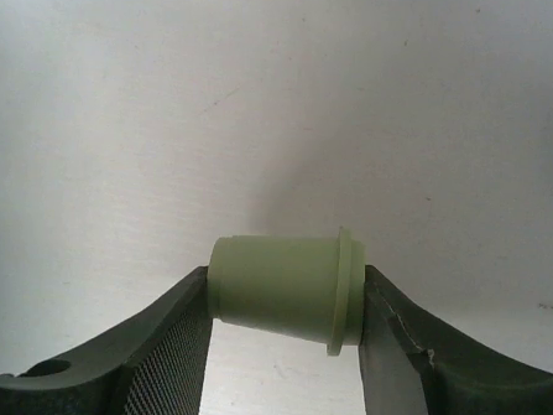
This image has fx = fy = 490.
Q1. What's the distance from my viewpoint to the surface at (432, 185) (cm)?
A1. The camera is 17.3 cm from the surface at (432, 185).

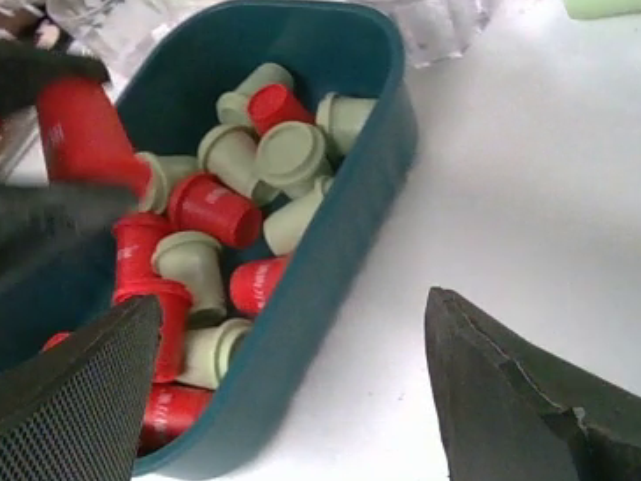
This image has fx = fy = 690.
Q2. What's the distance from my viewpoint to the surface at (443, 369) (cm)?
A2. The camera is 13.2 cm from the surface at (443, 369).

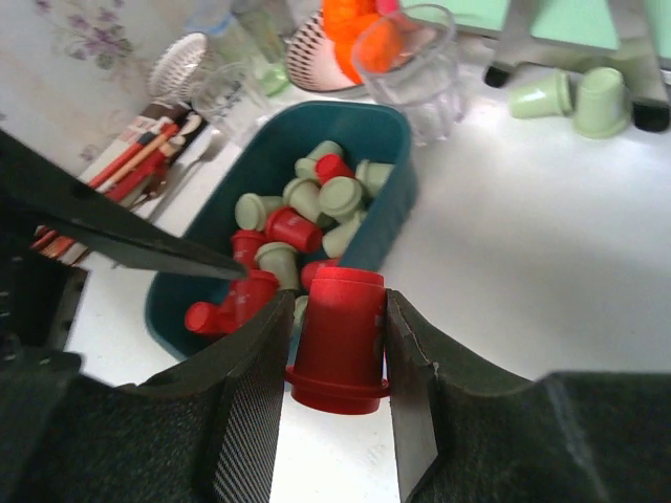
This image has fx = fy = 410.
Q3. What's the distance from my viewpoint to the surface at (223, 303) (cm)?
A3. The camera is 33.1 cm from the surface at (223, 303).

